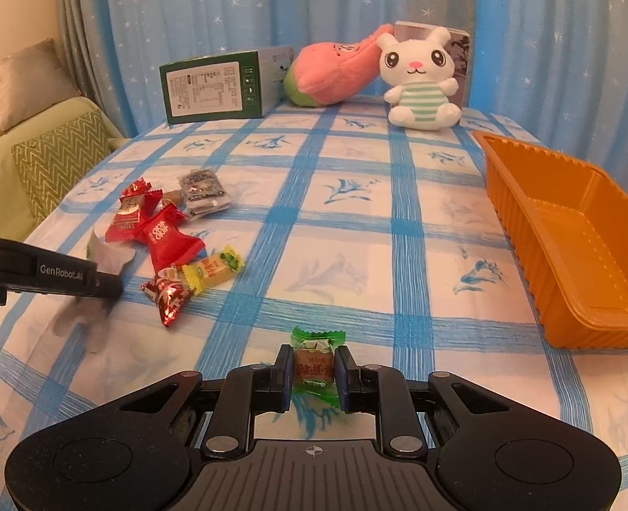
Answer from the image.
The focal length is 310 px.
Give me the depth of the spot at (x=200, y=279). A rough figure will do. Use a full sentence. Measured from the camera, the spot at (x=200, y=279) is 0.23m away.
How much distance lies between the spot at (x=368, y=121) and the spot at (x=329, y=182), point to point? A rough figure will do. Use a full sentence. The 3D distance between the spot at (x=368, y=121) and the spot at (x=329, y=182) comes to 0.23m.
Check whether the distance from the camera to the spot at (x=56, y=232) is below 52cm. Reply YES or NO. YES
